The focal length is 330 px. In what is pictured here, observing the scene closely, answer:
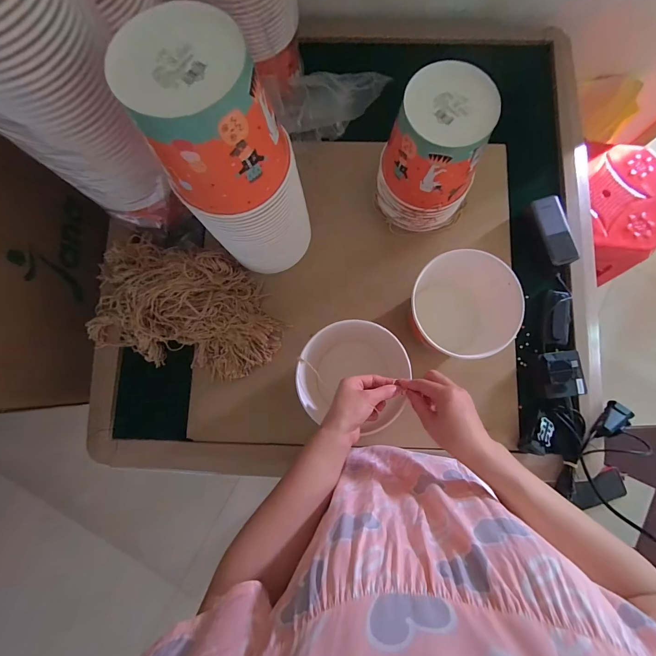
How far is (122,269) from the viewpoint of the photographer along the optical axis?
2.013ft

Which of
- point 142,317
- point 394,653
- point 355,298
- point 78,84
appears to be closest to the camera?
point 394,653

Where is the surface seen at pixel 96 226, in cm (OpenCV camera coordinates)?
(-54.7, -24.4, 81.3)

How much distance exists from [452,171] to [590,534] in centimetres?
47.4

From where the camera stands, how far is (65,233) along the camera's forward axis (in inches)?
29.25

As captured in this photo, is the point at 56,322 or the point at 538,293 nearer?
the point at 538,293

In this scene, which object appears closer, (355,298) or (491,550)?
(491,550)

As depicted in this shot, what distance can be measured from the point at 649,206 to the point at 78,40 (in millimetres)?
1126

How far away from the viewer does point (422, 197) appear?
0.52m

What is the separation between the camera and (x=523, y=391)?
567 millimetres

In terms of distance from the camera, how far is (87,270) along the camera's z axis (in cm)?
78.8

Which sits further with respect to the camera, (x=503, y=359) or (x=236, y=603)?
(x=503, y=359)

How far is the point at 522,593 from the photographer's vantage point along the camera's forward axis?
0.22m

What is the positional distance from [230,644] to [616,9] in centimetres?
161.0

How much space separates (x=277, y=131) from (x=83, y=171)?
0.25 m

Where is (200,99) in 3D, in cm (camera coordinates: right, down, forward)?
(-11.4, -20.8, 30.5)

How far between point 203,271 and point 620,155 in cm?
105.3

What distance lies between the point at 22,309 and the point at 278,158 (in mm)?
545

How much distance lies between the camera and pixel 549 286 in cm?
58.1

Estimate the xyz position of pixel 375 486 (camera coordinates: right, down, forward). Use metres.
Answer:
(0.058, 0.186, 0.378)

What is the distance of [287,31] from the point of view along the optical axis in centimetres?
54.7

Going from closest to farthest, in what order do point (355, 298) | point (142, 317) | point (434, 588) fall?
point (434, 588) < point (142, 317) < point (355, 298)

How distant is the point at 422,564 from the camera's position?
26.0cm
